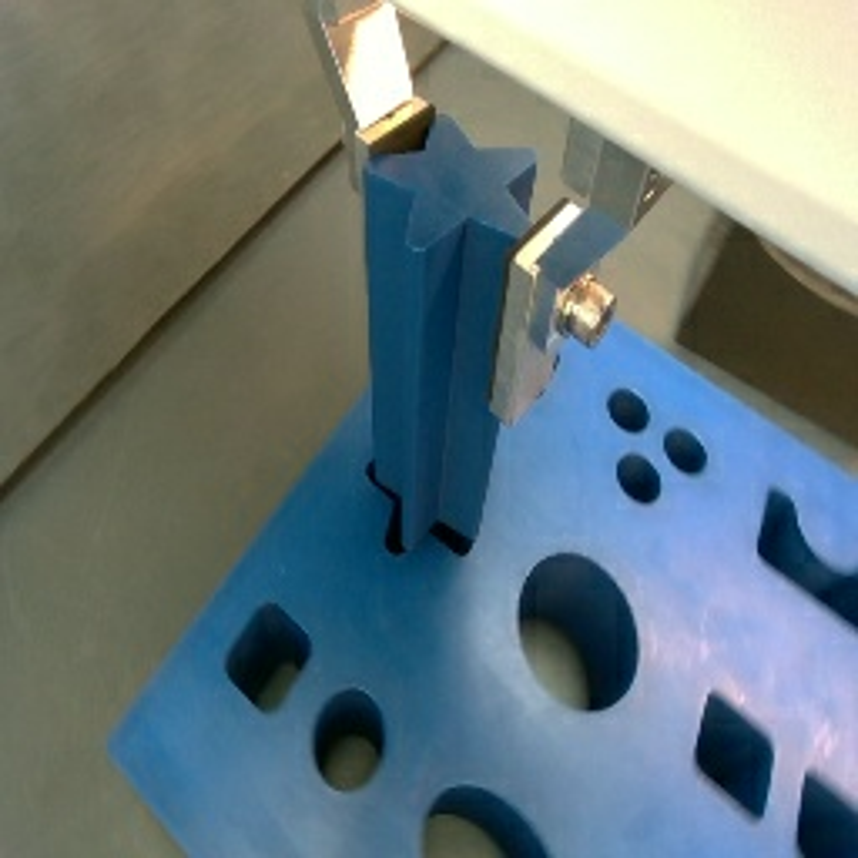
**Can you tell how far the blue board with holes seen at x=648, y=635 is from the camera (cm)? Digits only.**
18.7

